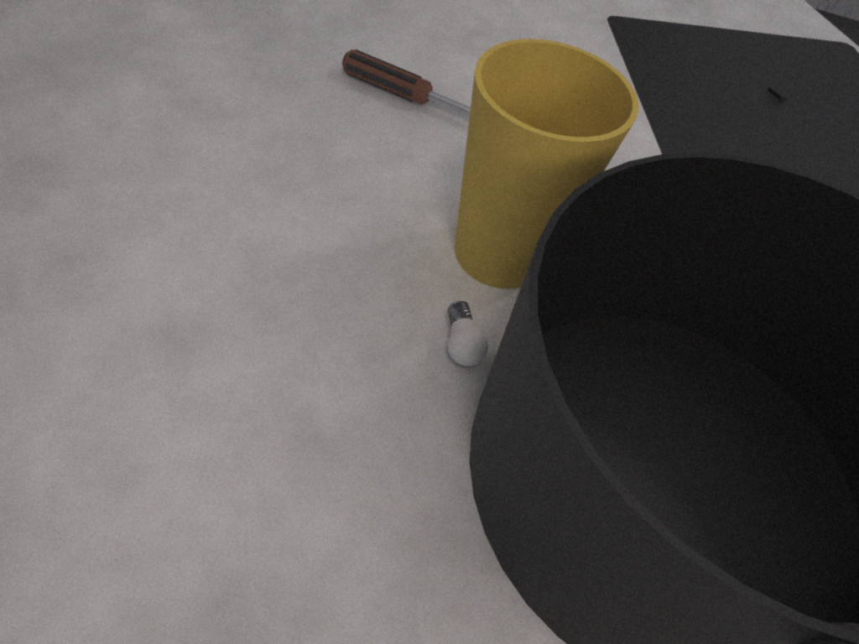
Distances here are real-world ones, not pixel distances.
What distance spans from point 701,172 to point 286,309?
8.30 inches

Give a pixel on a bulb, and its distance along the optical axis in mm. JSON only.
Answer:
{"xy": [465, 336], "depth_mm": 334}

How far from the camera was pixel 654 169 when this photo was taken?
0.948 ft

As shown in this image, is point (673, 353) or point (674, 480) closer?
point (674, 480)

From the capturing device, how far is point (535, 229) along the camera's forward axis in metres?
0.337

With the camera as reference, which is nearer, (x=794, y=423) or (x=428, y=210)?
(x=794, y=423)

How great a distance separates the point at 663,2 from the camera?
622 millimetres

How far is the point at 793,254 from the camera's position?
32.1cm

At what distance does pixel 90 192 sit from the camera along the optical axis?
0.379 m

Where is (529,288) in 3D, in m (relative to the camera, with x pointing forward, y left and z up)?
(0.231, -0.034, 0.012)

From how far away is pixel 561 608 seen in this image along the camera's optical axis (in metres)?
0.257

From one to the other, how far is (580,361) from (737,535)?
10.9cm

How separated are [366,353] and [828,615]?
0.785ft

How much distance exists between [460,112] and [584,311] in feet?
0.621

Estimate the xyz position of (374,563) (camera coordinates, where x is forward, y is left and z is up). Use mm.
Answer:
(281, 23, -101)

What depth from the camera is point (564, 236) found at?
28.4 centimetres

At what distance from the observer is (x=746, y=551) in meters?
0.305

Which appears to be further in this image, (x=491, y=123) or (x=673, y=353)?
(x=673, y=353)
